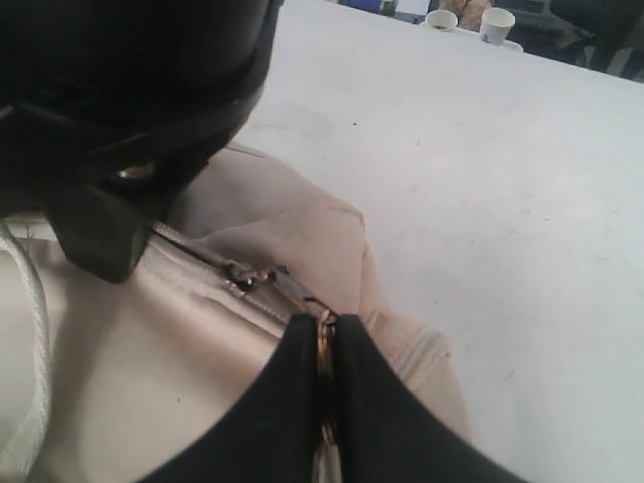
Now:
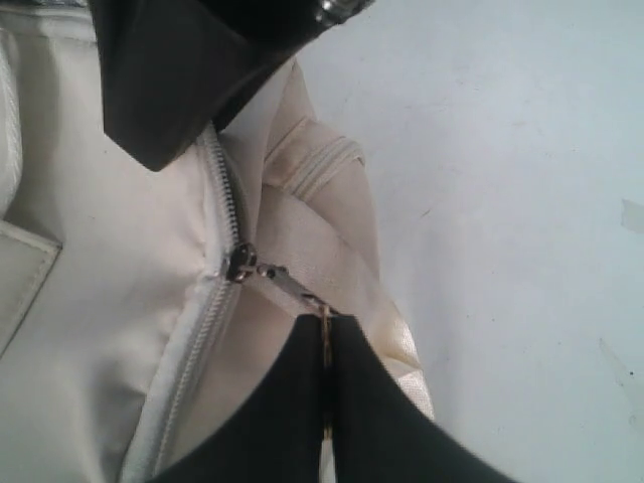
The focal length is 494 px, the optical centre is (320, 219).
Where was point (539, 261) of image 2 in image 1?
[637, 436]
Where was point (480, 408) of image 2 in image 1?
out of view
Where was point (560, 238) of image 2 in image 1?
out of view
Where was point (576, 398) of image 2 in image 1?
out of view
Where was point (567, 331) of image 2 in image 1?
out of view
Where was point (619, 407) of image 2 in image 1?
out of view
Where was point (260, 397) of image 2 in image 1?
on the gripper
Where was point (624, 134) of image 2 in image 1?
out of view
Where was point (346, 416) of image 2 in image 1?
on the gripper
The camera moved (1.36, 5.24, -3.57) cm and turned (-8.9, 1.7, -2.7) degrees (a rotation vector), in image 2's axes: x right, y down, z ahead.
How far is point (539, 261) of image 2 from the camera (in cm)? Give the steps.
In image 1: (637, 436)
Lens distortion: small
With the camera's turn undone = (637, 436) rotated by (8.9, -1.7, 2.7) degrees = (592, 360)
Parallax in y = 360 - 261 = 99 px
Pixels from centre = 360 - 219 = 141 px
Depth = (focal length * move down - pixels from centre * move ahead) / parallax = (494 * 5.24 - 141 * (-3.57)) / 99 = (2588.56 - (-503.37)) / 99 = 3091.93 / 99 = 31.2 cm
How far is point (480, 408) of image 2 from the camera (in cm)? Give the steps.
In image 1: out of view, so can't triangulate
Depth by eye ~ 27.3 cm
